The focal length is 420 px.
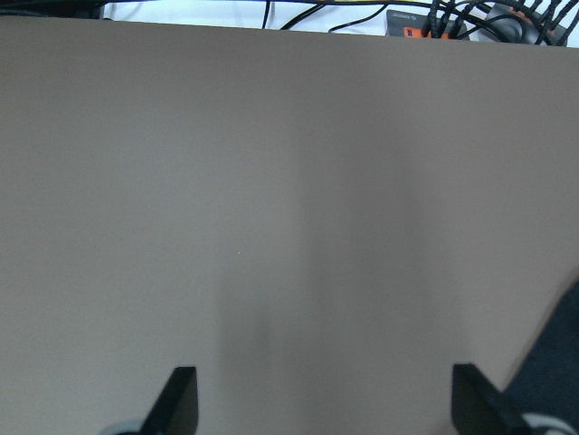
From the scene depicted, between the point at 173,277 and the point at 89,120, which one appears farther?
the point at 89,120

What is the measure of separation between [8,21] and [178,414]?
1.414 feet

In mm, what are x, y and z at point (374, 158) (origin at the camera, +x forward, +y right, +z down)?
(357, 72, -52)

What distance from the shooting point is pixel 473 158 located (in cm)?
36.6

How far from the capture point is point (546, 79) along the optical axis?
40.7 centimetres

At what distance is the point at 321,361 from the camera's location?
11.08 inches

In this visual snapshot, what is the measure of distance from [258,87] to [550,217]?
0.274 m

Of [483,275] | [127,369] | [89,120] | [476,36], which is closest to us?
[127,369]

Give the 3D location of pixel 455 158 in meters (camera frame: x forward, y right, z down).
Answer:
(0.365, 0.143, -0.053)

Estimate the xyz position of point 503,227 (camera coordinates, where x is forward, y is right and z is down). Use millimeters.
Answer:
(342, 174, 6)

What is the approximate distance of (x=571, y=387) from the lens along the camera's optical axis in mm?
292

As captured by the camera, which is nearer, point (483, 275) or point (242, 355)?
point (242, 355)

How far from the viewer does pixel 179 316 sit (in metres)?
0.285

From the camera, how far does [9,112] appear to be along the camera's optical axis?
0.346 meters

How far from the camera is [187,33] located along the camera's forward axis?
398 millimetres

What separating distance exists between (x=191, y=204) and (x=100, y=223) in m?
0.067

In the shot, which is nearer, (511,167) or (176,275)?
(176,275)

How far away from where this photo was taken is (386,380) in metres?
0.279

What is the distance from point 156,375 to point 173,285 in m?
0.060

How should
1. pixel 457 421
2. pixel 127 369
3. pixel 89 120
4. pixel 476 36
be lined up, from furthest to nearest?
1. pixel 476 36
2. pixel 89 120
3. pixel 127 369
4. pixel 457 421

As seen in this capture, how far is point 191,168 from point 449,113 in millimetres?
234

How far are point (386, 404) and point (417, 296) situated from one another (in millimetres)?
79

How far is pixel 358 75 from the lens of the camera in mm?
390
